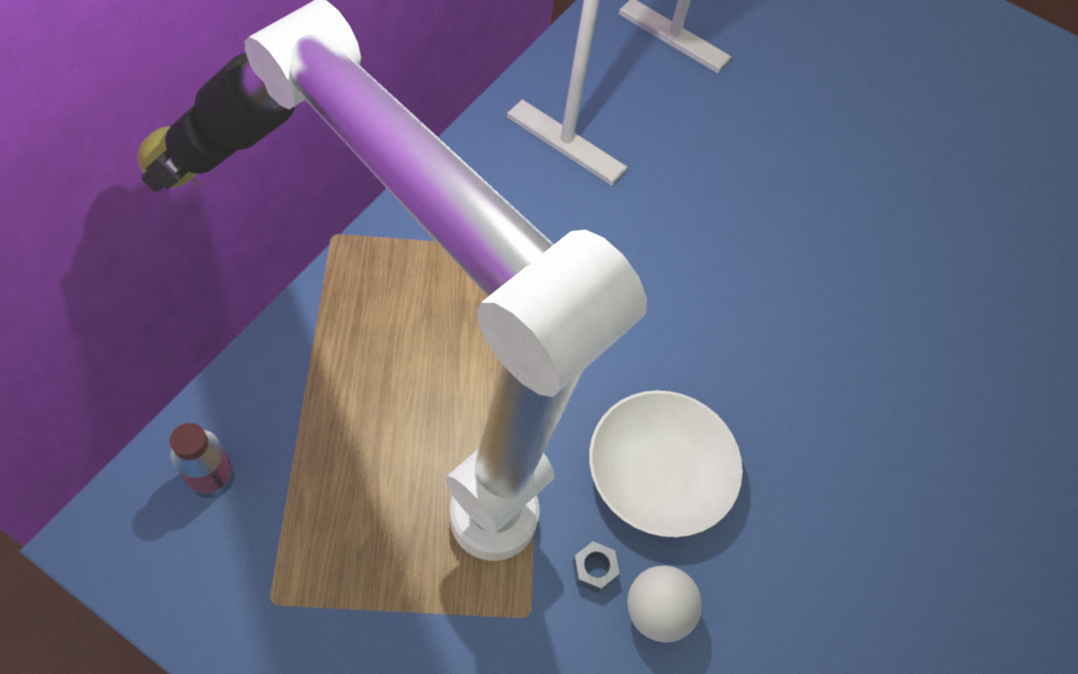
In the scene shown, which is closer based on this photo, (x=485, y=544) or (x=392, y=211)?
(x=485, y=544)

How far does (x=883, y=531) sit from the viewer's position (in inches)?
36.28

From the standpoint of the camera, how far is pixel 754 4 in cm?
127.4

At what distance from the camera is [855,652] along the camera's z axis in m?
0.861

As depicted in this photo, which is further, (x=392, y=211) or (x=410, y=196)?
(x=392, y=211)

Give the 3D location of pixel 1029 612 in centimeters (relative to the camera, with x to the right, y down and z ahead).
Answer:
(47.8, 26.8, 89.6)

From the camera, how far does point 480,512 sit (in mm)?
768

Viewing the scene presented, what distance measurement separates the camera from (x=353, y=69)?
2.262ft

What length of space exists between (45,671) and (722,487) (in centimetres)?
138.2

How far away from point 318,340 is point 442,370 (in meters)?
0.134

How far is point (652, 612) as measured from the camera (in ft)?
2.635

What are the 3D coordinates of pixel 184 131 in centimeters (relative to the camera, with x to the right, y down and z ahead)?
(-32.1, -18.6, 83.1)

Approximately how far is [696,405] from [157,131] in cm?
61.0

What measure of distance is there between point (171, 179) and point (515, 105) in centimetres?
43.3

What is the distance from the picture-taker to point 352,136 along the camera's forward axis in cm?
64.8

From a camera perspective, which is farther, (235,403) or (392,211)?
(392,211)

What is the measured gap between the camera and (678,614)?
0.800 meters
